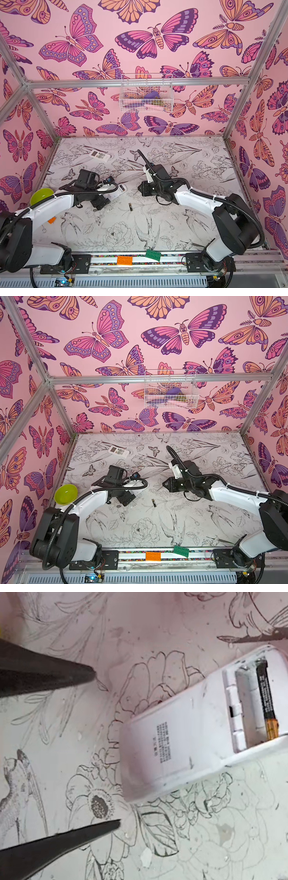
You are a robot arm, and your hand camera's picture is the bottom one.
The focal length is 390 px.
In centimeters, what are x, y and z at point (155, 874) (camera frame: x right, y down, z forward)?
(1.1, 8.7, 28.1)

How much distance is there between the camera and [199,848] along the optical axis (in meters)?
0.253

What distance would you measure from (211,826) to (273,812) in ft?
0.155

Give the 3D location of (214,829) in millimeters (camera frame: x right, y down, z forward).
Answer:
(43, 54, 245)

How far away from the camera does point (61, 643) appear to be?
1.400 ft

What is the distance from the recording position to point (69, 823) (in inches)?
14.59

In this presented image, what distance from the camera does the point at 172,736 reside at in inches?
10.28

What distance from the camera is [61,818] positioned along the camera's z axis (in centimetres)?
38.1

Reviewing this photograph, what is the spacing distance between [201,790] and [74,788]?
0.473 ft

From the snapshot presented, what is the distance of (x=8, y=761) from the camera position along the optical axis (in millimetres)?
474

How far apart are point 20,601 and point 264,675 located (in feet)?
1.215

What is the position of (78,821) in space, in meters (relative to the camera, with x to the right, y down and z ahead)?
(-0.046, 0.064, 0.362)

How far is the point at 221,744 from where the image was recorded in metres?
0.225

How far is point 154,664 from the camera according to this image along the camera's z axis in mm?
314

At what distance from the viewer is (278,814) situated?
0.209m
